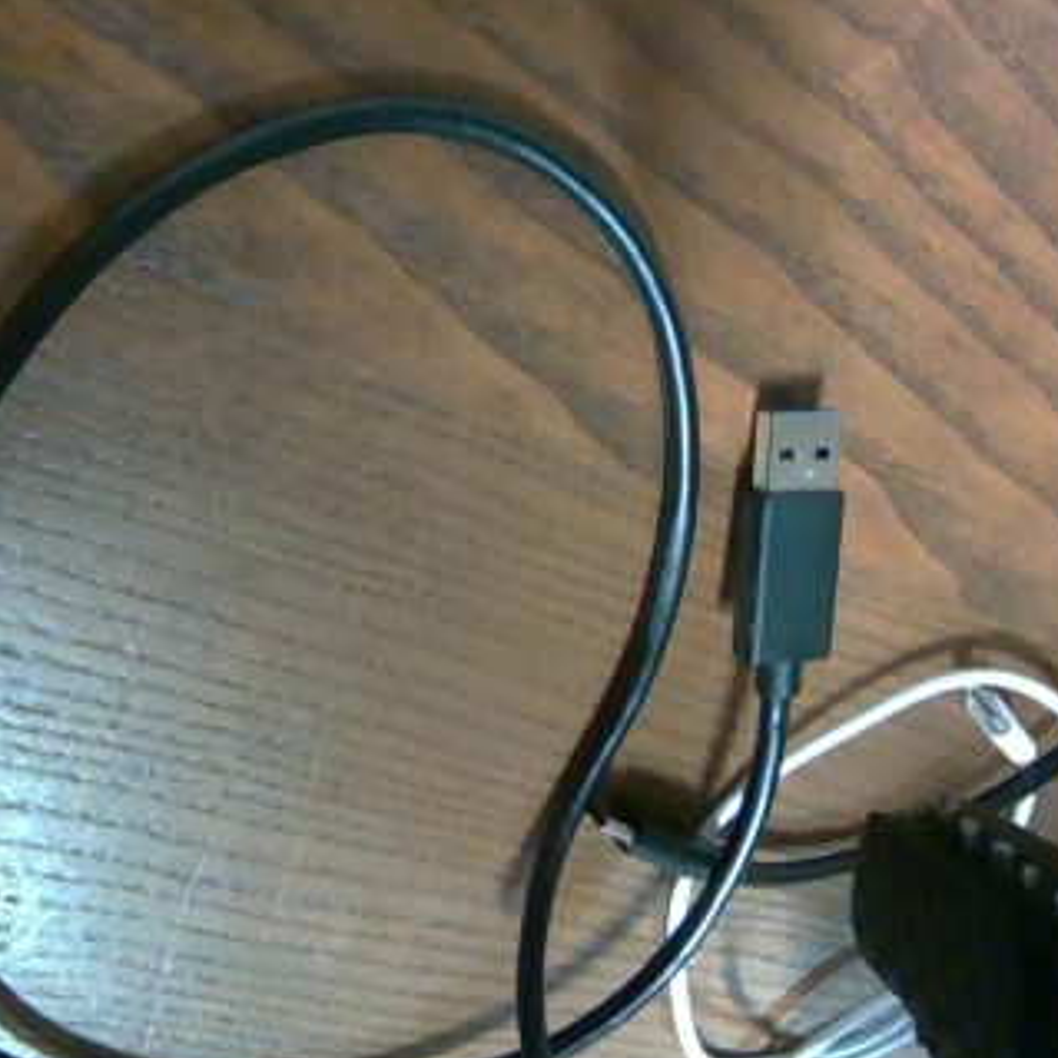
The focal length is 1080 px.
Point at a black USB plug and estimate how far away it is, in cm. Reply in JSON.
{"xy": [794, 499], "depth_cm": 16.4}
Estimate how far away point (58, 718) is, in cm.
14.3
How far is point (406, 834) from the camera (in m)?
0.170
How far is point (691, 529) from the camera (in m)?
0.167
